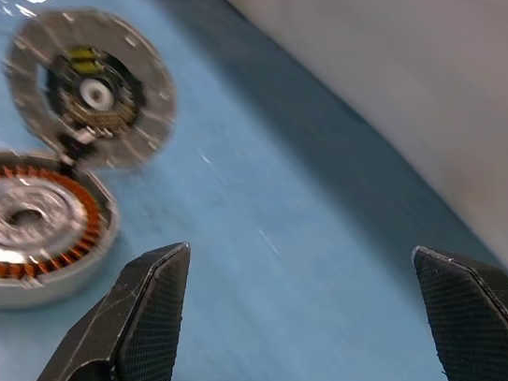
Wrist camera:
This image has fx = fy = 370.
the lid near (84,74) grasp width: 0.090 m.
